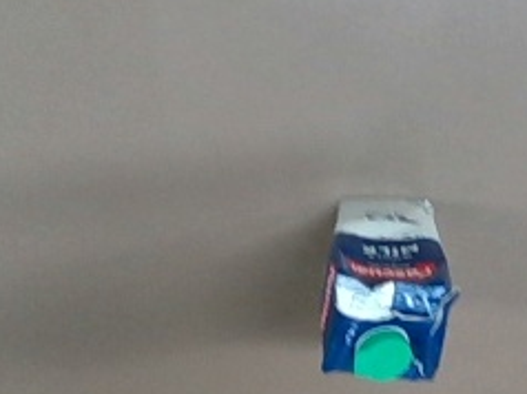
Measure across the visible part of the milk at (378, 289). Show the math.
Actual size ≈ 7.6 cm
Edge pixels: (326, 285), (456, 295)
Size in the image = √((456 − 326)² + (295 − 285)²) = 130 px
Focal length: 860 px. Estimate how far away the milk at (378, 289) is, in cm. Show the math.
Distance = focal length × actual size ÷ size in the image = 860 × 7.6 ÷ 130 = 50.3 cm
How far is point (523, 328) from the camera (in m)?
0.702
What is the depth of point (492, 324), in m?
0.701
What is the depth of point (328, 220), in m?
0.683
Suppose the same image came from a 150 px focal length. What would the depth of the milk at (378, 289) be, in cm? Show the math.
Distance = focal length × actual size ÷ size in the image = 150 × 7.6 ÷ 130 = 8.8 cm
